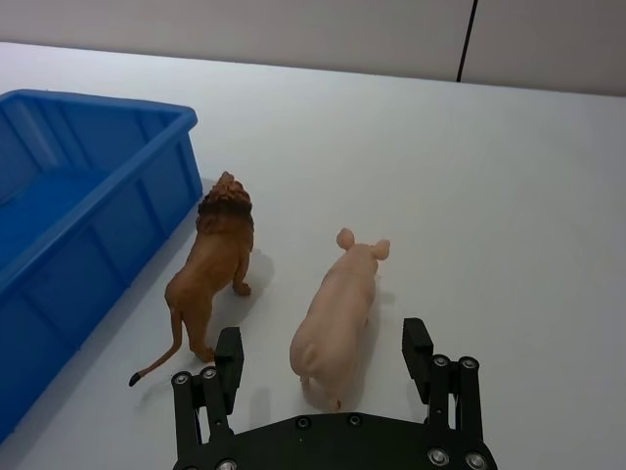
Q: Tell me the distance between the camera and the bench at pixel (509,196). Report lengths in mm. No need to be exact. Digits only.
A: 307
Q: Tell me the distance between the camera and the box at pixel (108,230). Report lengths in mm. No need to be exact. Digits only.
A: 224
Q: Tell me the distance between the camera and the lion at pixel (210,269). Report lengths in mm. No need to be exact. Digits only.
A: 202
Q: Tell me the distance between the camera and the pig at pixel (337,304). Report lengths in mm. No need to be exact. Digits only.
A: 185
